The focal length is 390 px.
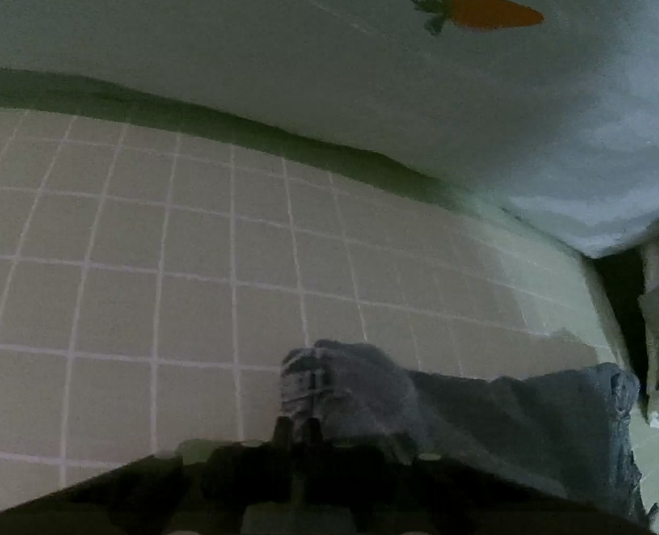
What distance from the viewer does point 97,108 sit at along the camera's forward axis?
21.6 centimetres

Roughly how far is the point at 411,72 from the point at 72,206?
217 millimetres

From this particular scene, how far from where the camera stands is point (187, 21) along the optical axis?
0.176 m

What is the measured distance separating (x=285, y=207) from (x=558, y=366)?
0.969 feet

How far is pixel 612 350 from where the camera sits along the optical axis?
434 millimetres

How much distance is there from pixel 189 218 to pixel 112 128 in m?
0.089

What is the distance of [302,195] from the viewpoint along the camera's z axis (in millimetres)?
263

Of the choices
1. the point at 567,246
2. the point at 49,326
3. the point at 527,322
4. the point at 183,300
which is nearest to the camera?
the point at 49,326

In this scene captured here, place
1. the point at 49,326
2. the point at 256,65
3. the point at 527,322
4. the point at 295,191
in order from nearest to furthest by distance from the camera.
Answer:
the point at 49,326 → the point at 256,65 → the point at 295,191 → the point at 527,322

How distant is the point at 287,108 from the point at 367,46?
77 millimetres

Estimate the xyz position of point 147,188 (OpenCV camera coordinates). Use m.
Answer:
(-0.102, -0.047, 0.203)

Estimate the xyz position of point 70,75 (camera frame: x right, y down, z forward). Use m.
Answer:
(-0.163, -0.131, 0.190)

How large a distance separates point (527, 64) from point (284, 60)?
159 mm

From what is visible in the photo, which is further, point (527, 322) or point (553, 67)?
point (527, 322)

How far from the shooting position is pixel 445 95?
0.813ft

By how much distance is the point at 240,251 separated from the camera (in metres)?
0.211

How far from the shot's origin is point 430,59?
0.712 feet

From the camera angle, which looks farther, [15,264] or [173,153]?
[173,153]

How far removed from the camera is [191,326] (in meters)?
0.173

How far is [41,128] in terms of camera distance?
0.186m

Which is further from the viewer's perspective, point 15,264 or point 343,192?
point 343,192

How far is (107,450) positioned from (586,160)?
1.391ft

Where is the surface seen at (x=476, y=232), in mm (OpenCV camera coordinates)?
(144, -36, 364)
